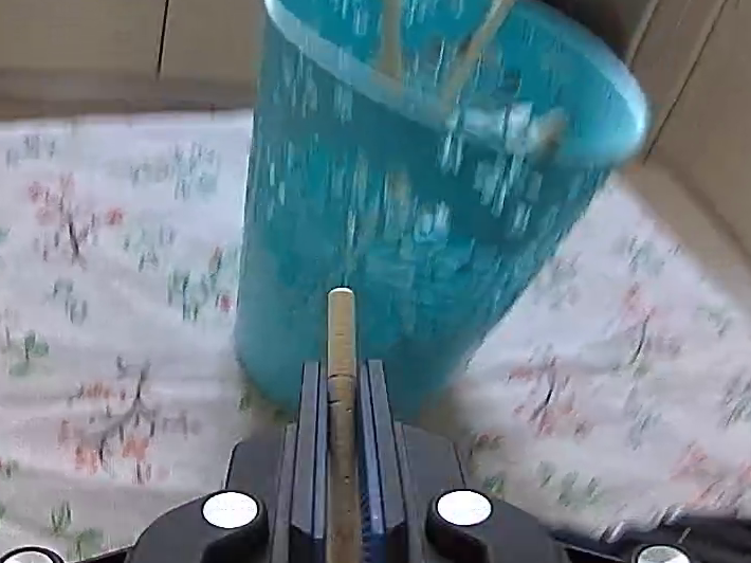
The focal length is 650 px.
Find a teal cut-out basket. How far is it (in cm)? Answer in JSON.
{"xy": [390, 194], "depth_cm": 17.9}
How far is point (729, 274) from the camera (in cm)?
73.8
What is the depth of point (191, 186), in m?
0.358
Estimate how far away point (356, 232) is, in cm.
19.3
